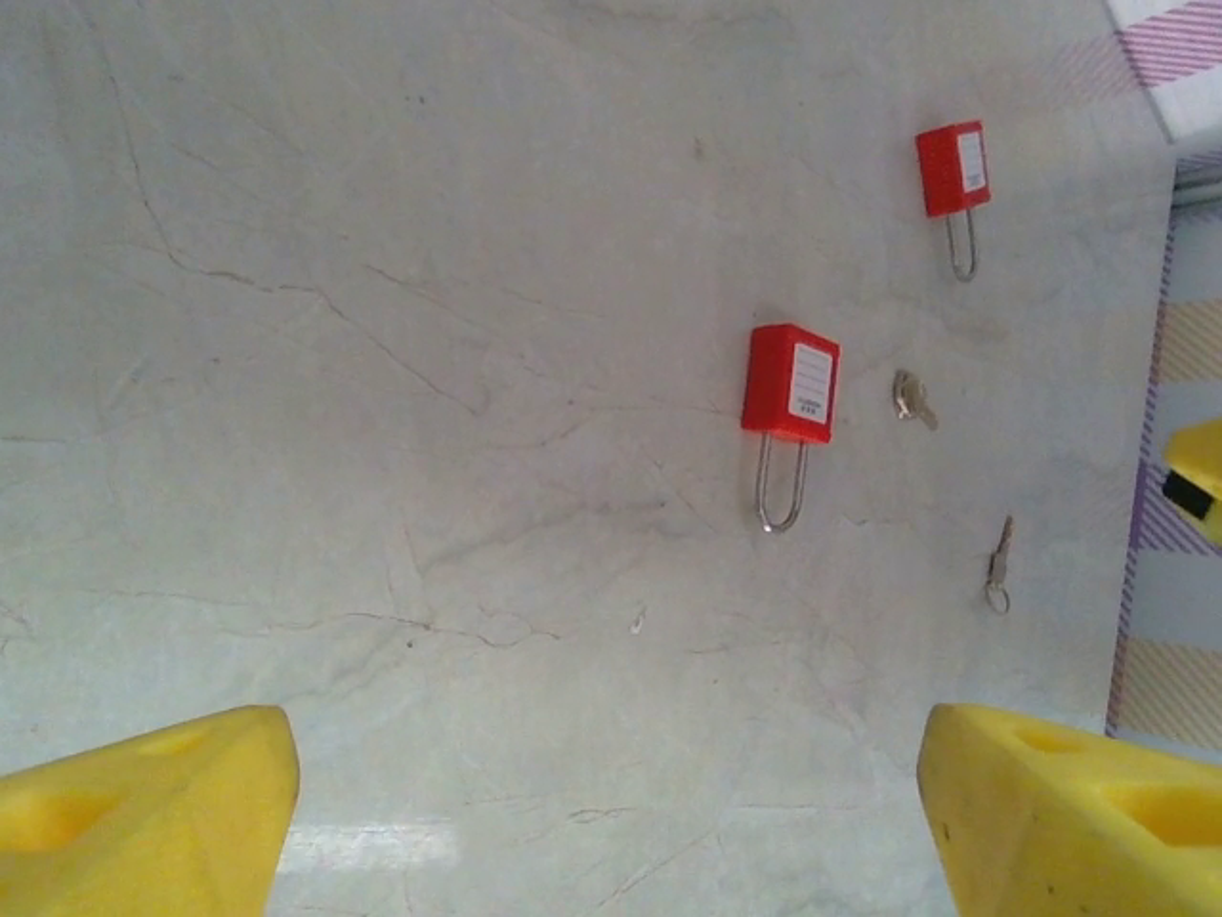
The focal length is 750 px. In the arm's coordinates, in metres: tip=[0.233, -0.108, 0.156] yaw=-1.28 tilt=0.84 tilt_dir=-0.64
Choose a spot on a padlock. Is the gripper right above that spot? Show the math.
Padlock: at (795, 363)
Where the gripper would land: (251, 600)
Error right in the picture ≈ 0.205 m
Error up in the picture ≈ 0.075 m
Picture right, in the arm's axes = (cos(yaw), sin(yaw)) = (cos(-1.28), sin(-1.28)) = (0.287, -0.958)
Picture up, in the arm's axes = (-sin(yaw), cos(yaw)) = (0.958, 0.287)
Move = error right × picture right + error up × picture up = 0.205 × (0.287, -0.958) + 0.075 × (0.958, 0.287) = (0.131, -0.175) m
New position = tip + move = (0.233, -0.108) + (0.131, -0.175) = (0.364, -0.283) m
Distance to move = √(0.131² + (-0.175)²) = 0.219 m
Lined up (within 0.02 m)? 0.219 ≥ 0.02, so no
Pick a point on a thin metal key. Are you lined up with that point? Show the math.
Thin metal key: at (909, 400)
Where the gripper would land: (251, 600)
Error right in the picture ≈ 0.339 m
Error up in the picture ≈ 0.068 m
Picture right, in the arm's axes = (cos(yaw), sin(yaw)) = (cos(-1.28), sin(-1.28)) = (0.287, -0.958)
Picture up, in the arm's axes = (-sin(yaw), cos(yaw)) = (0.958, 0.287)
Move = error right × picture right + error up × picture up = 0.339 × (0.287, -0.958) + 0.068 × (0.958, 0.287) = (0.162, -0.305) m
New position = tip + move = (0.233, -0.108) + (0.162, -0.305) = (0.395, -0.413) m
Distance to move = √(0.162² + (-0.305)²) = 0.345 m
Lined up (within 0.02 m)? 0.345 ≥ 0.02, so no
